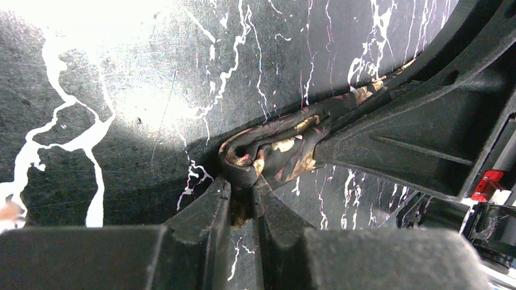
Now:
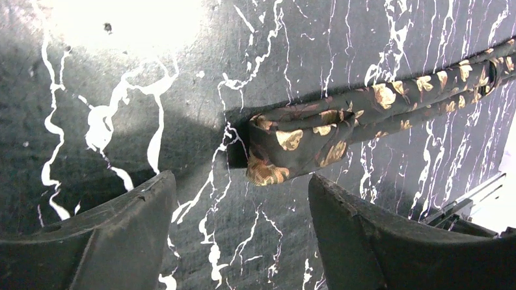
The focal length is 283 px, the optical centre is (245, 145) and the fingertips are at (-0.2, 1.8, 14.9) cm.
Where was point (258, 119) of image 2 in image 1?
[227, 149]
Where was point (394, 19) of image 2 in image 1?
[378, 2]
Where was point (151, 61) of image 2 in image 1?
[70, 106]
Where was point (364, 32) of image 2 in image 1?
[346, 22]
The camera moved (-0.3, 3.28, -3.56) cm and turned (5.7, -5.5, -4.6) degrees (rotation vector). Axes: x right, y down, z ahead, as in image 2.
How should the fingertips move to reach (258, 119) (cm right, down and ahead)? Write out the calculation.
Match in image 1: (227, 149)
Lens distortion: small
With the camera's turn undone = (227, 149) rotated by (-5.7, 5.5, 4.6) degrees = (253, 177)
Shift in y = 177 - 119 = 58 px
Pixels from centre = 177 - 145 = 32 px
Depth = (focal length * move down - pixels from centre * move ahead) / shift = (283 * 3.28 - 32 * (-3.56)) / 58 = (928.24 - (-113.92)) / 58 = 1042.16 / 58 = 18.0 cm
Right of the camera = (x - centre x) * depth / focal length = (258 - 245) * 18.0 / 283 = 0.8 cm
Down from the camera = (y - centre y) * depth / focal length = (119 - 145) * 18.0 / 283 = -1.7 cm
From the fingertips = (right, down, depth) - fingertips = (0.8, -1.7, 18.0) - (-0.2, 1.8, 14.9) = (1.0, -3.5, 3.1) cm
Would closing now pinch that exact spot? no
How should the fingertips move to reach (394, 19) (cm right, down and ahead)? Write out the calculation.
Match in image 1: (378, 2)
Lens distortion: small
With the camera's turn undone = (378, 2) rotated by (-5.7, 5.5, 4.6) degrees = (416, 41)
Shift in x = 416 - 394 = 22 px
Pixels from centre = 416 - 245 = 171 px
Depth = (focal length * move right - pixels from centre * move ahead) / shift = (283 * (-0.3) - 171 * (-3.56)) / 22 = (-84.9 - (-608.76)) / 22 = 523.86 / 22 = 23.8 cm
Right of the camera ≈ 12.8 cm
Down from the camera ≈ -10.7 cm
From the fingertips = (right, down, depth) - fingertips = (12.8, -10.7, 23.8) - (-0.2, 1.8, 14.9) = (13.0, -12.5, 8.9) cm
Would closing now pinch that exact spot? no
